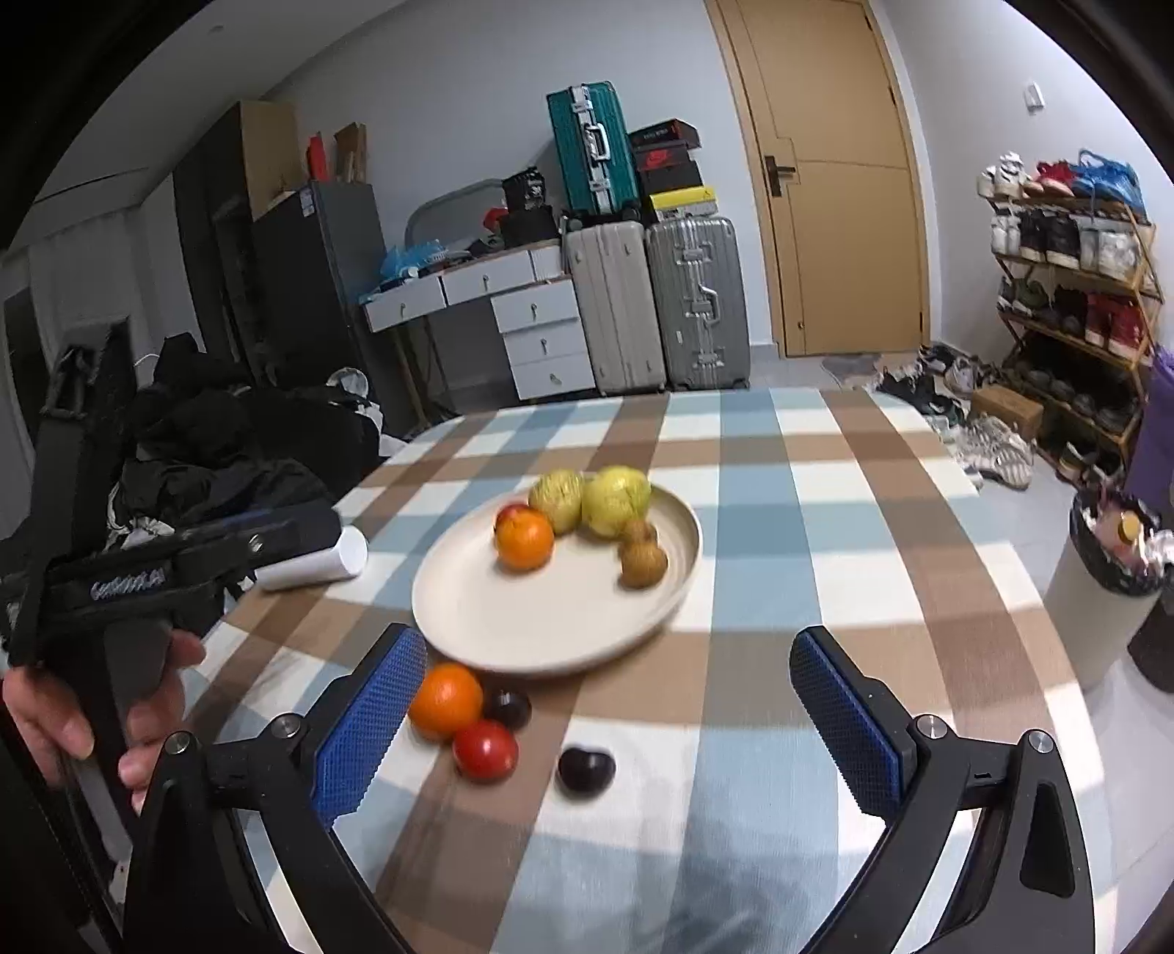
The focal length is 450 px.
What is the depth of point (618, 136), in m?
1.320
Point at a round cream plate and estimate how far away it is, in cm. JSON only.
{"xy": [544, 624], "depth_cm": 27.3}
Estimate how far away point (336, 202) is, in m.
1.524
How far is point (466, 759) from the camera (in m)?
0.178
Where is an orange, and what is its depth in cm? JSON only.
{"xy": [523, 541], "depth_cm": 30.5}
